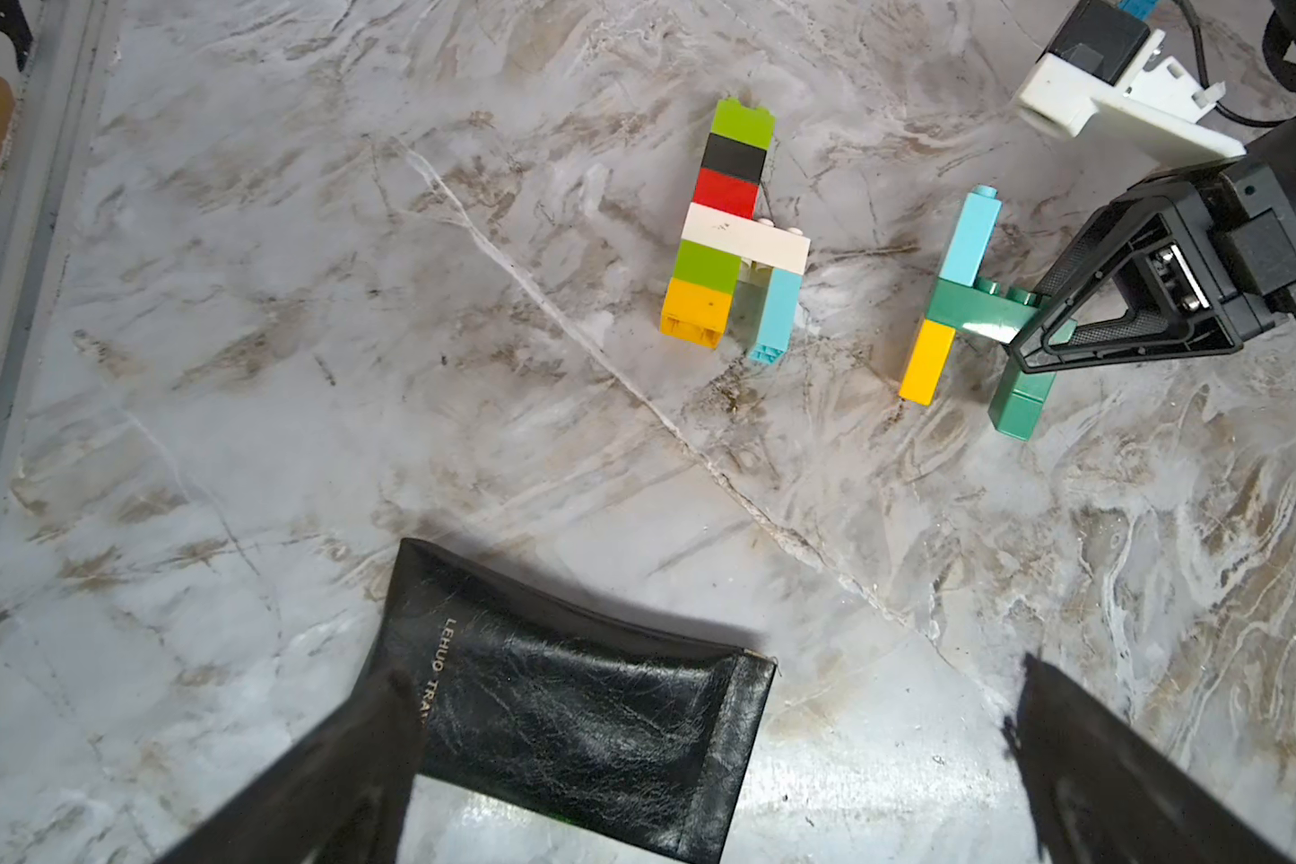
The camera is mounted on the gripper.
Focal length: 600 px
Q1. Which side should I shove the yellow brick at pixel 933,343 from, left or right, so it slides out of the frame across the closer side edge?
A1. Left

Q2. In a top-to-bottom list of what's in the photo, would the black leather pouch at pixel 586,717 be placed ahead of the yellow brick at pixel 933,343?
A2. No

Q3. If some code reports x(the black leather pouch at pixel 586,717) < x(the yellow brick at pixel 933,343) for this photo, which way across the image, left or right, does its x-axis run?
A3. Right

